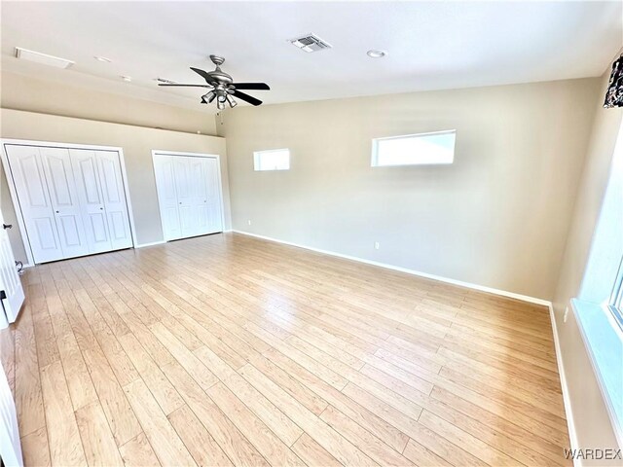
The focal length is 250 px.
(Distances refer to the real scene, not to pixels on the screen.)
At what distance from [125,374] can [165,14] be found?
2892mm

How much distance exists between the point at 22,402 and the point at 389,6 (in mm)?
3680

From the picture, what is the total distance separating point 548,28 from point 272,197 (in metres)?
4.78

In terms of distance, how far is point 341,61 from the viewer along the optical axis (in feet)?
8.82

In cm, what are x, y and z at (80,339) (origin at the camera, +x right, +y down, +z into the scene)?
(-215, 98, 230)

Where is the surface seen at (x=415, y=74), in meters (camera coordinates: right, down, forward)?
(1.19, -1.83, 2.86)

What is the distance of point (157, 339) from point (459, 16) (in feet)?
11.8

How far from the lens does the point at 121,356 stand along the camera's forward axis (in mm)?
2088

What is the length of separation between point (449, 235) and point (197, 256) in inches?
171

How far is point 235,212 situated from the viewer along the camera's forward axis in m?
6.86

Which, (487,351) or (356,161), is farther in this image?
(356,161)

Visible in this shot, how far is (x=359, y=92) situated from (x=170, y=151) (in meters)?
4.37

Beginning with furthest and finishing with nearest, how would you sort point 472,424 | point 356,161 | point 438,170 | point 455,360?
1. point 356,161
2. point 438,170
3. point 455,360
4. point 472,424

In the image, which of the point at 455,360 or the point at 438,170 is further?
the point at 438,170

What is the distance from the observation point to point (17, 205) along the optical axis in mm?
3984

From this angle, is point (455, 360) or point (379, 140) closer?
point (455, 360)

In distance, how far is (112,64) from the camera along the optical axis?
10.6 feet

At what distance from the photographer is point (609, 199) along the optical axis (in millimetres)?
1677

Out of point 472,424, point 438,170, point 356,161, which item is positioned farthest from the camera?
point 356,161

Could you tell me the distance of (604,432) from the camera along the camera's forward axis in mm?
1042

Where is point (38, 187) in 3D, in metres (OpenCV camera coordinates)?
(-4.58, -0.78, 4.16)

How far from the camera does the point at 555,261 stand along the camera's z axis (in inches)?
112

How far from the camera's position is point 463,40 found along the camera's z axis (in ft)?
6.74
